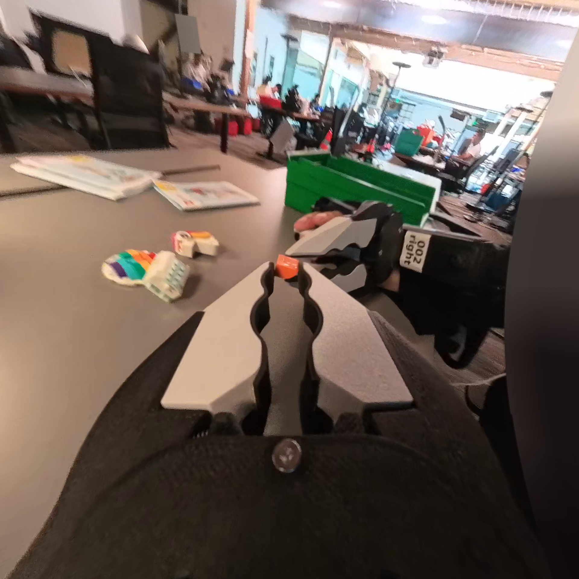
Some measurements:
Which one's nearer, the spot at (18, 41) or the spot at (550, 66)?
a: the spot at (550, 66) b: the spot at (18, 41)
b

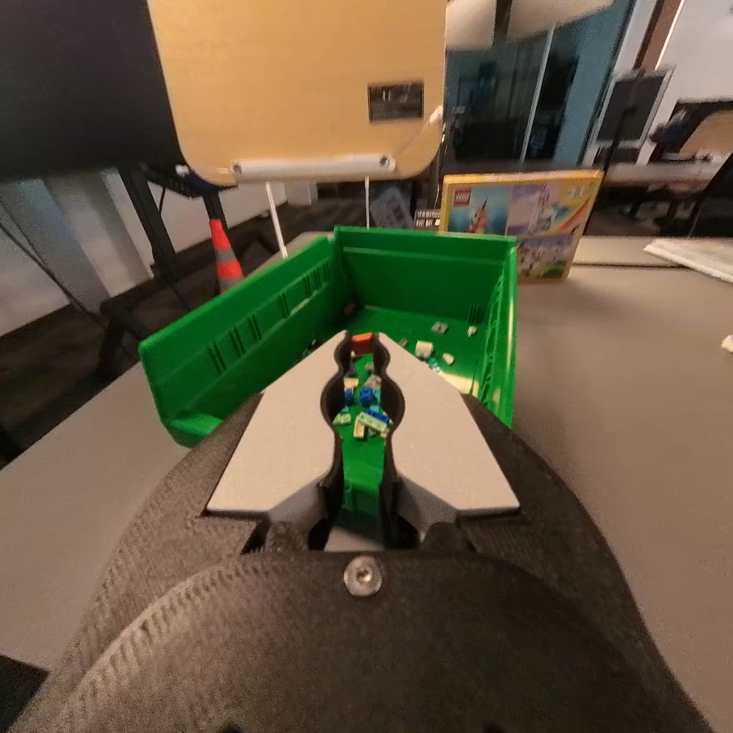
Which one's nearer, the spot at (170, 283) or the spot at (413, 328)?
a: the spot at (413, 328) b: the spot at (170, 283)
a

